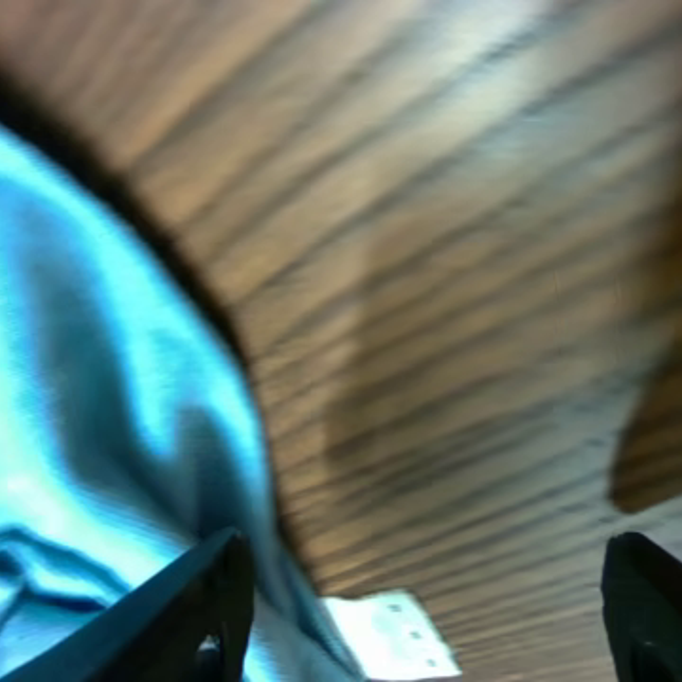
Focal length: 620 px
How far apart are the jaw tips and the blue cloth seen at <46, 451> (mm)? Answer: 60
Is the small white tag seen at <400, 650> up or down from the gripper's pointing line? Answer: down
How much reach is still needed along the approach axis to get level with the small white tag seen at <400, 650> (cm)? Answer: 2.4
